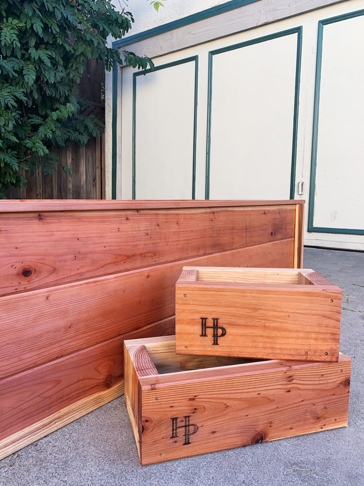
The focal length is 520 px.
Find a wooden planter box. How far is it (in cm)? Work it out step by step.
Position in the image: (225, 400)
Endpoints: (126, 400), (347, 398)
Apparent span = √((347 − 126)² + (400 − 398)²) = 221 px
True span ≈ 41.0 cm
Depth = focal length × true span ÷ apparent span = 520 × 41.0 ÷ 221 = 96.5 cm
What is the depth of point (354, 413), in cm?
101.7
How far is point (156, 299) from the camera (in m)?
1.094
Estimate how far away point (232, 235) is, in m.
1.230
